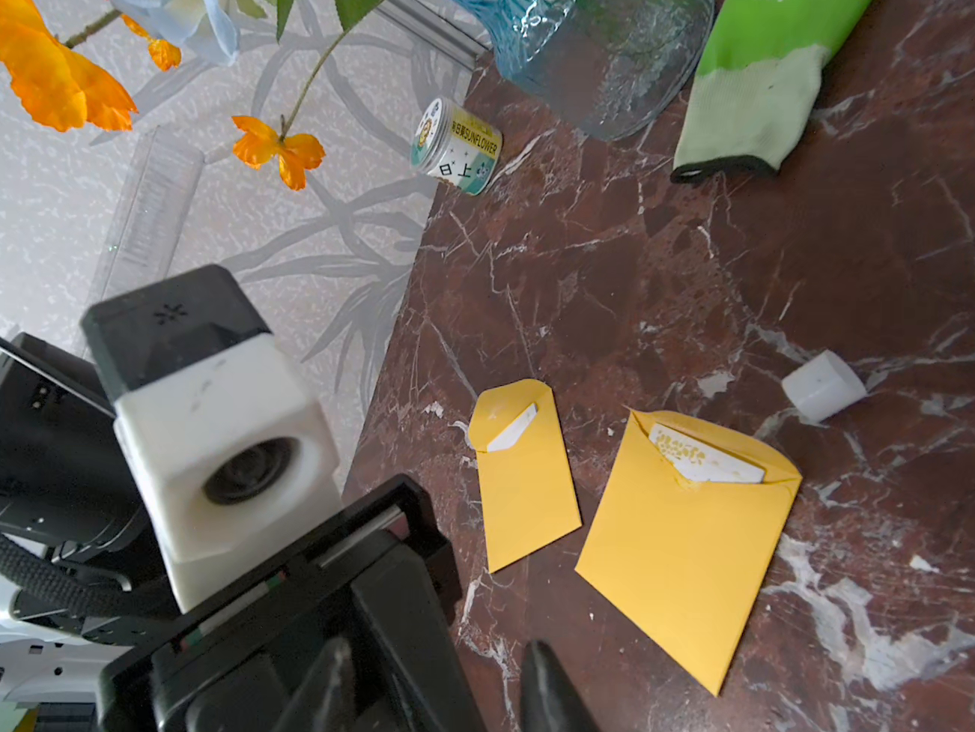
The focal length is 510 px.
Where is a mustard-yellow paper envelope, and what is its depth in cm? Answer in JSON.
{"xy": [681, 543], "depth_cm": 28.7}
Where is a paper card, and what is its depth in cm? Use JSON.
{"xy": [705, 465], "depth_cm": 28.5}
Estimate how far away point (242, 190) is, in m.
0.736
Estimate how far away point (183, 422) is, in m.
0.086
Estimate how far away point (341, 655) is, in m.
0.088
